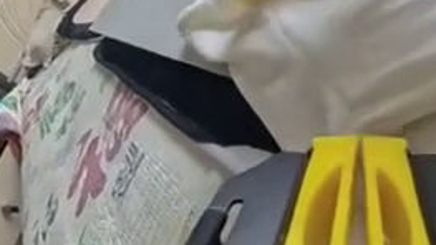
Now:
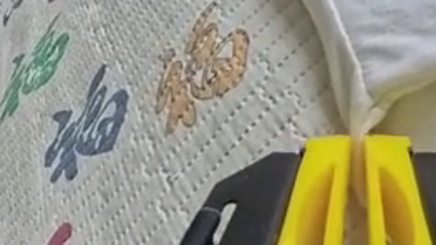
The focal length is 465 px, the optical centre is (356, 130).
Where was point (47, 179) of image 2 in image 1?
out of view
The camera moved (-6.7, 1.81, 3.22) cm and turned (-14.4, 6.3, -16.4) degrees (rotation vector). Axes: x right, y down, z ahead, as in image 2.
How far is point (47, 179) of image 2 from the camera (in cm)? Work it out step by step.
Same point in image 1: out of view, so can't triangulate
Depth ≈ 31.6 cm
